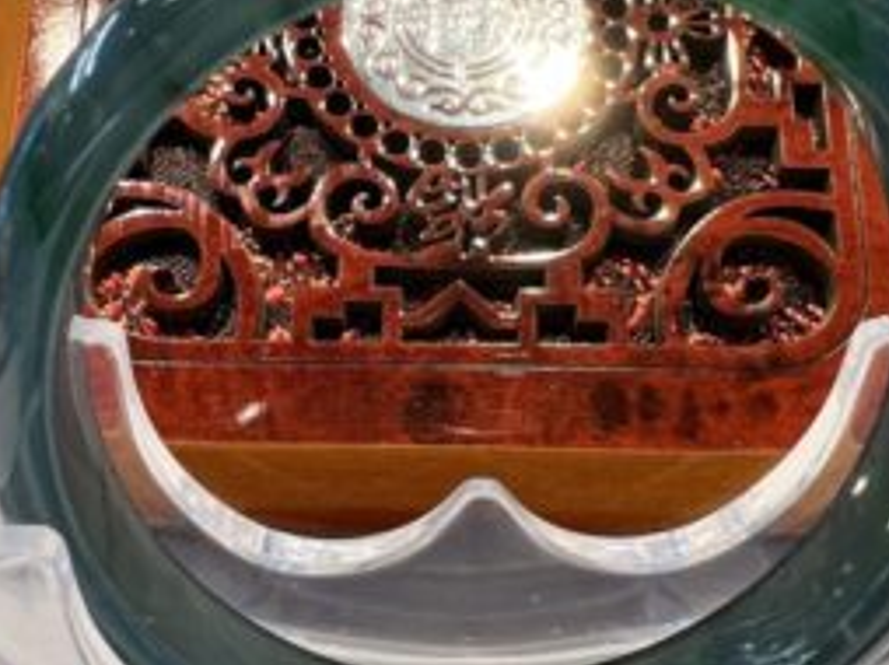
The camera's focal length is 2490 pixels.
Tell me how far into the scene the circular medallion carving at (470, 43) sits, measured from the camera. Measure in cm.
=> 21.8
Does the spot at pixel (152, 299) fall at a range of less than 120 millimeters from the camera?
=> Nope.
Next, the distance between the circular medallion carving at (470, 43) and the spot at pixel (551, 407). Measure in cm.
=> 3.5
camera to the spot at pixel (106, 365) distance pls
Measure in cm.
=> 17.8
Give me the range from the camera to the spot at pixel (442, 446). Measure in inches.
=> 8.0
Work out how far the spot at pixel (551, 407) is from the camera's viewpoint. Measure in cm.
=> 20.5
